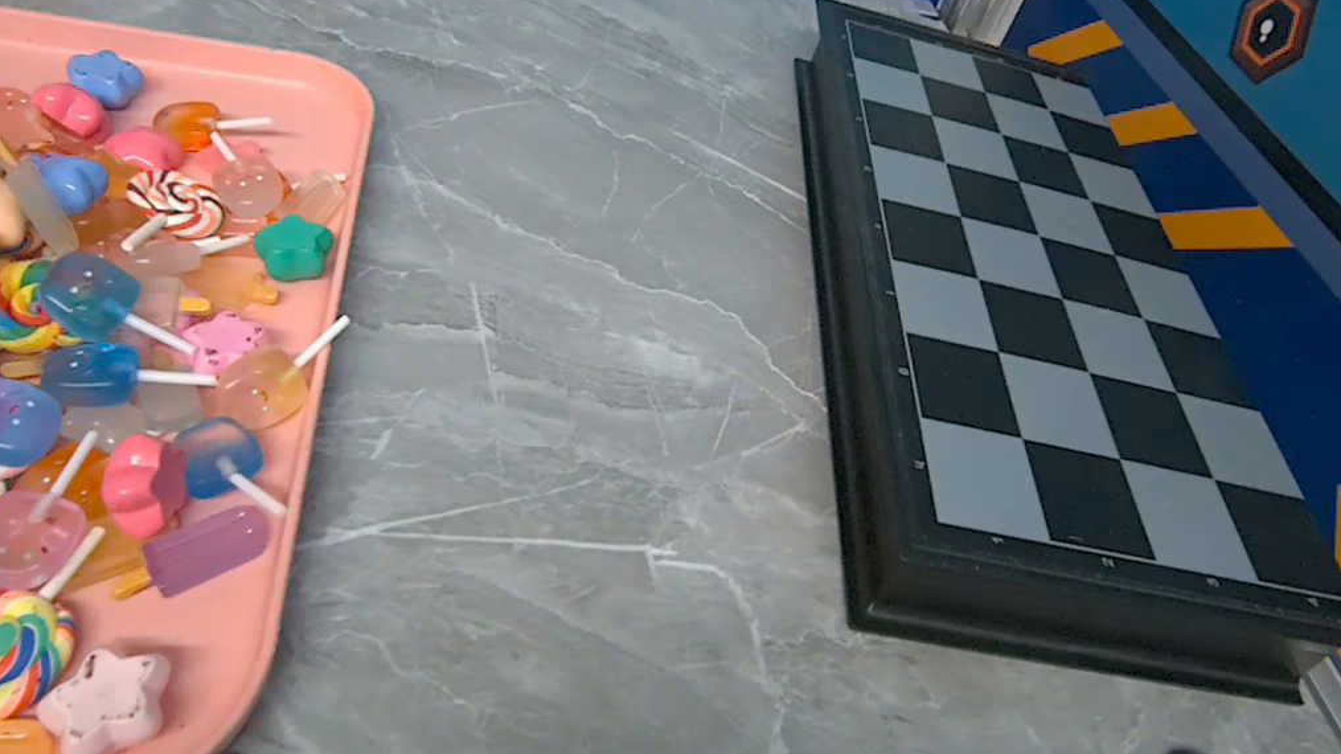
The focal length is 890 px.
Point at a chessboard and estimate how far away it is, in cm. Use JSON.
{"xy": [1067, 496], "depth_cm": 27.5}
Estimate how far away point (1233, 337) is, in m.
0.43
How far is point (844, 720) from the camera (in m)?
0.25
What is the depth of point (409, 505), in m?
0.26
